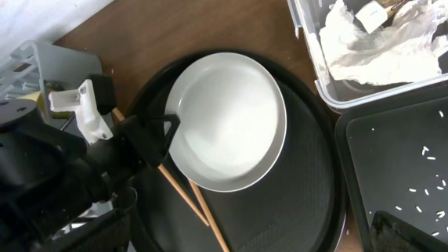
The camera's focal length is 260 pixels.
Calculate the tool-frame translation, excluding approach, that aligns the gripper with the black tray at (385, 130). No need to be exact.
15 cm to the right; 5 cm down
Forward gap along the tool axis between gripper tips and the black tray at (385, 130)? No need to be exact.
about 18 cm
